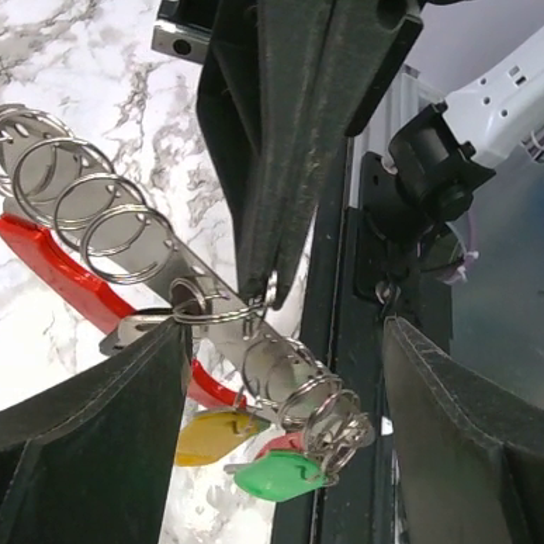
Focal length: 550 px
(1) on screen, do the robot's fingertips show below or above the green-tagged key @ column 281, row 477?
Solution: Above.
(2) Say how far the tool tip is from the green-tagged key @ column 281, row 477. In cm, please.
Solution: Approximately 5.5 cm.
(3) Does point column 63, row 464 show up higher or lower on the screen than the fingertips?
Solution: Lower.
